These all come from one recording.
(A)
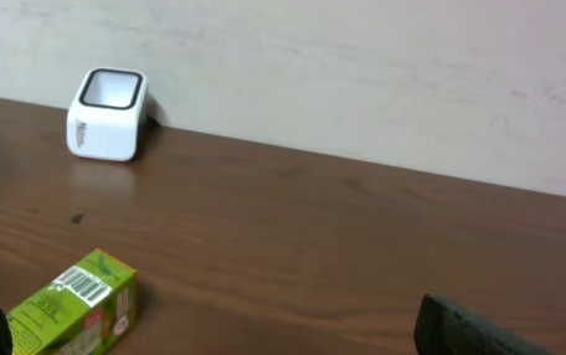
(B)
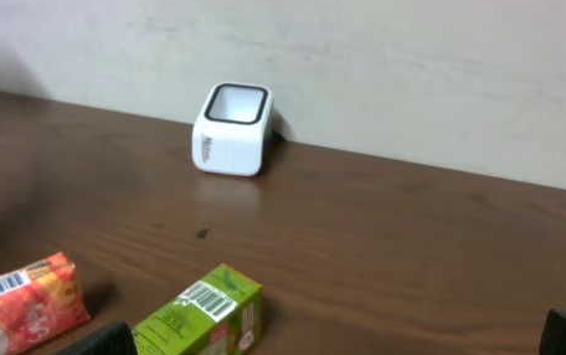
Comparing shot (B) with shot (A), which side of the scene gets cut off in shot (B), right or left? right
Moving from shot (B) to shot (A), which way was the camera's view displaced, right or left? right
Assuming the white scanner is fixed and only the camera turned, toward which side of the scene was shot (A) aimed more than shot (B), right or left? right
